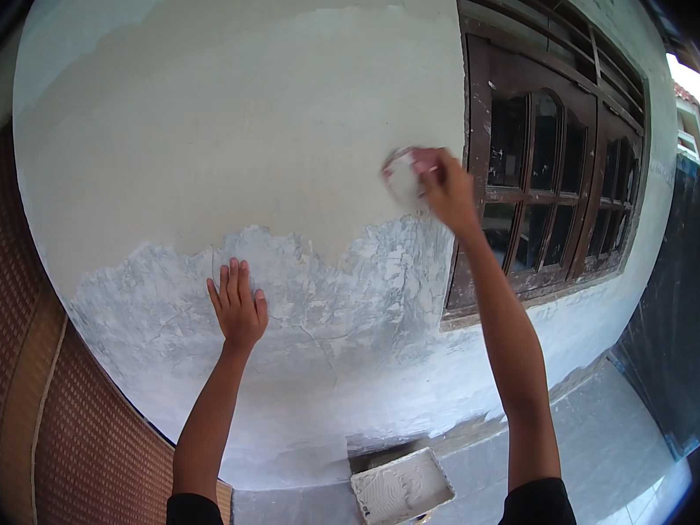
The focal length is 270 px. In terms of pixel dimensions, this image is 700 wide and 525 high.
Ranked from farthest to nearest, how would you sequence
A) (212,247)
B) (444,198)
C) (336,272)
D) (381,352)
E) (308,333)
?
1. (381,352)
2. (308,333)
3. (336,272)
4. (212,247)
5. (444,198)

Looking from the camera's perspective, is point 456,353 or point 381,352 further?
point 456,353

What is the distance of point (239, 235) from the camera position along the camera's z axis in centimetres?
39.7

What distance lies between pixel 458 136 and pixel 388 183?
151 millimetres

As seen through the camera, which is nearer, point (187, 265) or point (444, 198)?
point (444, 198)

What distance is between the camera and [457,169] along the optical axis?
346 millimetres

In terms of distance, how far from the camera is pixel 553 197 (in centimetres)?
52.4

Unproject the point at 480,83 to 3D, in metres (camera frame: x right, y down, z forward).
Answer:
(0.247, -0.334, 0.375)

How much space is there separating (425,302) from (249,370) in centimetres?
41.8

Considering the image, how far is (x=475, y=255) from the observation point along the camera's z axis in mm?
334

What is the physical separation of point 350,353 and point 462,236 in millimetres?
361

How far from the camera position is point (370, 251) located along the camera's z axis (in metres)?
0.456

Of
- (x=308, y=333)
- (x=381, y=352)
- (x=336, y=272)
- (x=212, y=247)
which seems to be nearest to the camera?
(x=212, y=247)

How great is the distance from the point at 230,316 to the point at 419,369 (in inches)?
19.26

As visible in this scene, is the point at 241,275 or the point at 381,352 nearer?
the point at 241,275

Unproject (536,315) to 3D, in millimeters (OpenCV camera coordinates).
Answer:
(578, 157, 673)

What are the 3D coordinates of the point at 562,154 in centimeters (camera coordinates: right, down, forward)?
(53.8, -27.5, 47.7)

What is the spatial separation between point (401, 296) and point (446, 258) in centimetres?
11.7

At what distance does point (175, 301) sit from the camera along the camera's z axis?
1.399 ft

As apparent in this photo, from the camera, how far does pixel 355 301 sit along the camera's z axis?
0.502 meters

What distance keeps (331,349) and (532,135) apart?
2.141 ft

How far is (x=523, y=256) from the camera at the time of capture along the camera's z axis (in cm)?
293.9

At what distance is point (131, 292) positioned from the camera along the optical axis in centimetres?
39.4
